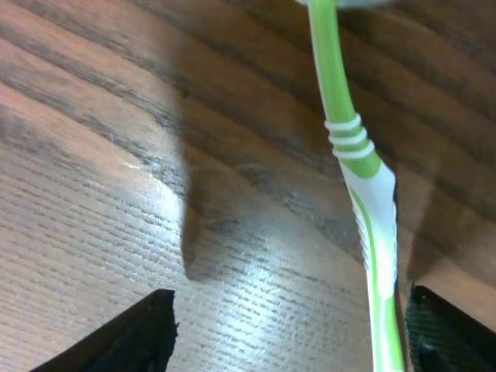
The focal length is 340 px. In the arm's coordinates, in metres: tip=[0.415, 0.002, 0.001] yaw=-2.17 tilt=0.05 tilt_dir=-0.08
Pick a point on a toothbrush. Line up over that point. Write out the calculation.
Toothbrush: at (369, 176)
Spot straight below the gripper: (281, 279)
Gap right in the picture ≈ 0.022 m
Gap up in the picture ≈ 0.037 m
Picture right, in the arm's axes = (cos(yaw), sin(yaw)) = (cos(-2.17), sin(-2.17)) = (-0.564, -0.826)
Picture up, in the arm's axes = (-sin(yaw), cos(yaw)) = (0.826, -0.564)
Move = gap right × picture right + gap up × picture up = 0.022 × (-0.564, -0.826) + 0.037 × (0.826, -0.564) = (0.018, -0.039) m
New position = tip + move = (0.415, 0.002) + (0.018, -0.039) = (0.433, -0.037) m
Distance to move = √(0.018² + (-0.039)²) = 0.043 m
Lined up before the move (within 0.02 m)? 0.043 ≥ 0.02, so no
